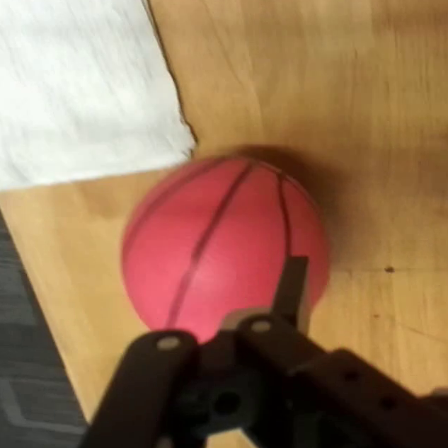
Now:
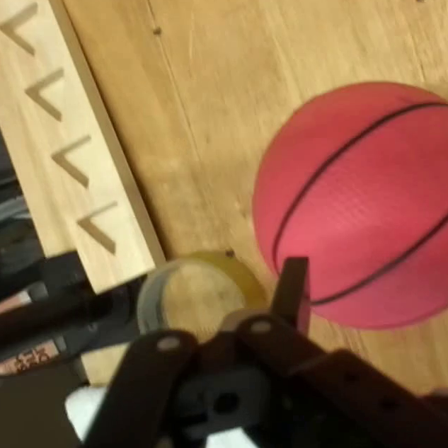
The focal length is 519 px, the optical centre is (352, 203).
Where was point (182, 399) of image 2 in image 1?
on the gripper
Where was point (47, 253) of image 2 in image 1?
out of view
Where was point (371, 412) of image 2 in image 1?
on the gripper
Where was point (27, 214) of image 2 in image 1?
out of view
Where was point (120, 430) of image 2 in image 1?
on the gripper
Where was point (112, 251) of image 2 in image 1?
out of view
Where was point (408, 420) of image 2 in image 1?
on the gripper
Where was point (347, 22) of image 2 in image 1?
out of view
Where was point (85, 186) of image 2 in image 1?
out of view
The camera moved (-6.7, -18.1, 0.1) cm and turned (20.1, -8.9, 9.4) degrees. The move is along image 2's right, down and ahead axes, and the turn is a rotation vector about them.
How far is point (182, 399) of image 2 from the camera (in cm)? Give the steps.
Same point in image 1: it moves with the camera, so can't triangulate
Depth by eye ≈ 9.9 cm
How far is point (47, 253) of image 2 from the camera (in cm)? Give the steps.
Same point in image 1: out of view, so can't triangulate
Depth by eye ≈ 38.2 cm
